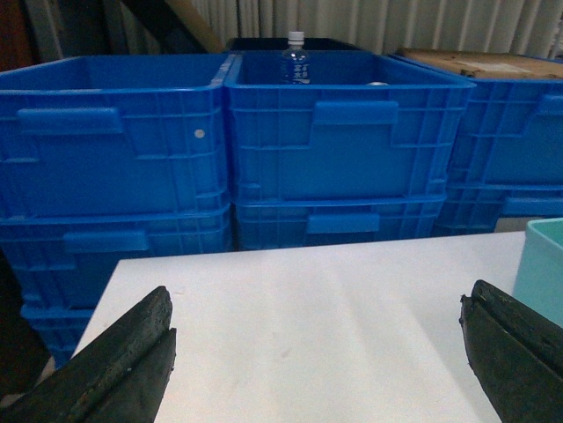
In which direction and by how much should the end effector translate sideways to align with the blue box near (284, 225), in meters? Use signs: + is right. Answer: -0.011
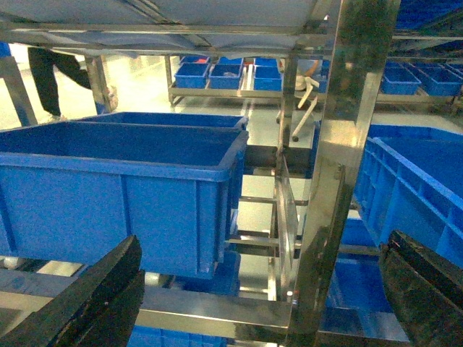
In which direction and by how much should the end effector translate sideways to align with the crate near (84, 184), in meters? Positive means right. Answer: -0.213
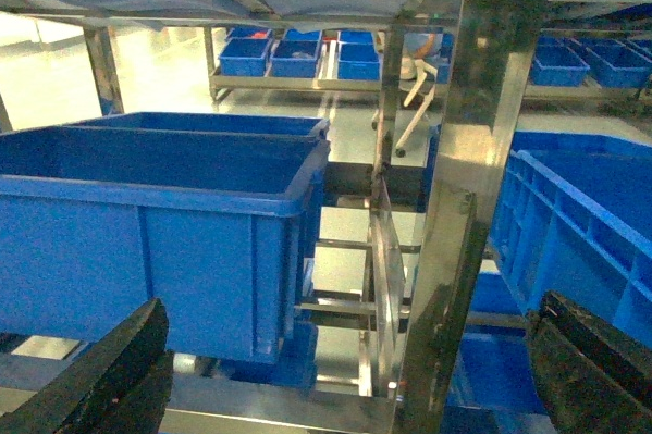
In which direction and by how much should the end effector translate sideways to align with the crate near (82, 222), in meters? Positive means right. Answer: -0.213
